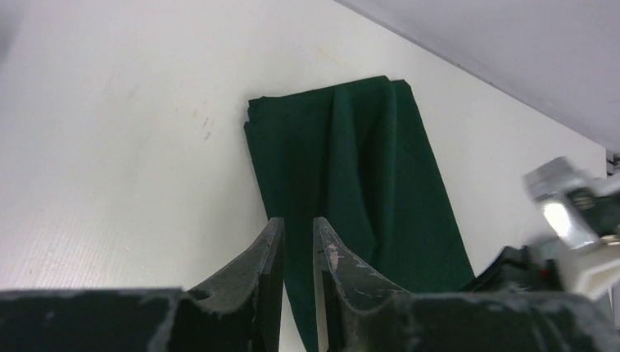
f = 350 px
Need depth of the surface at (314, 58) from the camera. In cm, please.
47.2 cm.

Less than 40 cm between the lens and the surface at (481, 240)? True or false?
False.

At what distance from the camera does the surface at (142, 141) appear? In cm, please.
36.3 cm.

Does the surface at (325, 66) or the surface at (159, 38) sit farther from the camera?
The surface at (325, 66).

